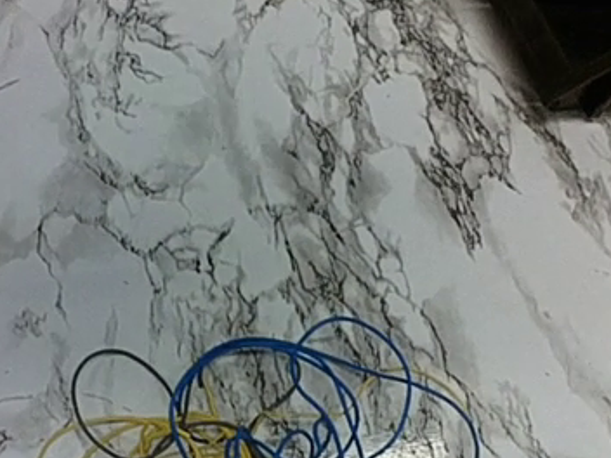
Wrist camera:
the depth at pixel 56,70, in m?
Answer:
0.334m
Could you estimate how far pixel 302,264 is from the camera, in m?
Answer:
0.306m
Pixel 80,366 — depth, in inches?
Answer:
10.4in
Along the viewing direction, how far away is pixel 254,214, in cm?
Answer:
31.3cm
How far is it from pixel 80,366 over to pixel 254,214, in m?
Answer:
0.118m
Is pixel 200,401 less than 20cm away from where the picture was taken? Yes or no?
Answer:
No
